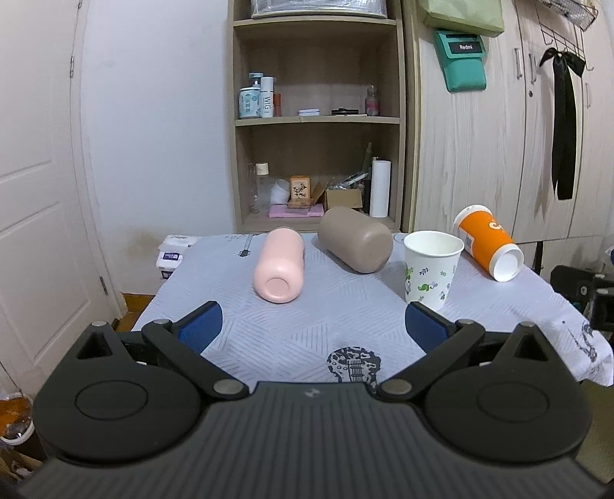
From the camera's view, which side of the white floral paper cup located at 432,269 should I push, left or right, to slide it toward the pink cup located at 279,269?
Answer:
right
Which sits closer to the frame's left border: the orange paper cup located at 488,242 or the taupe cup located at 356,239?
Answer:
the taupe cup
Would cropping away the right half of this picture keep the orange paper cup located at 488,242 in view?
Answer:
no
